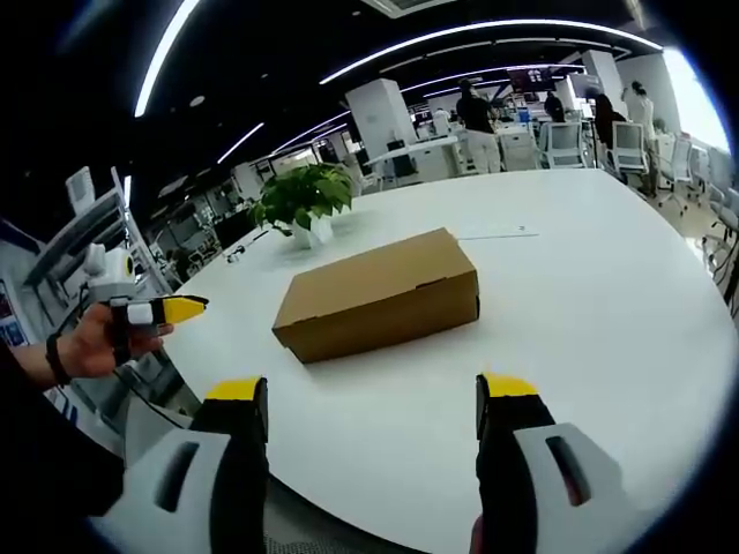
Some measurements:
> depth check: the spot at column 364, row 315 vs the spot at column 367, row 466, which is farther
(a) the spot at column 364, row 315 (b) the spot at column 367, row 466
a
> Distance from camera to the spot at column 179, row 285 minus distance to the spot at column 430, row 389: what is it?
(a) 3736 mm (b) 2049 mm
a
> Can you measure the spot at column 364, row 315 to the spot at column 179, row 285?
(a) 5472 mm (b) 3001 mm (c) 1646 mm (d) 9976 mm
a
